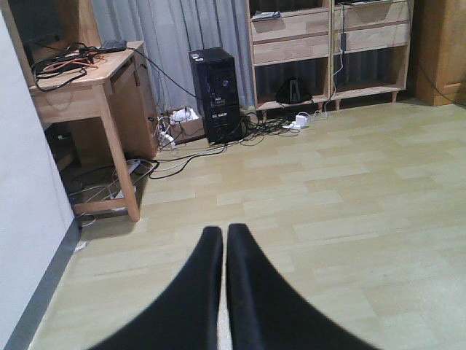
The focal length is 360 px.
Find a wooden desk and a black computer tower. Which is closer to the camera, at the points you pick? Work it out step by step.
Wooden desk: pixel (80, 80), depth ≈ 154.3 cm
Black computer tower: pixel (217, 94), depth ≈ 243.0 cm
Depths: 154.3 < 243.0
Closer to the camera: wooden desk
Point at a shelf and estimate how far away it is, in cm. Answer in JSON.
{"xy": [320, 47], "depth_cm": 263.9}
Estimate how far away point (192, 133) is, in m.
2.678
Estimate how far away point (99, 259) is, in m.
1.590
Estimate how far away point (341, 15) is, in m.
2.555
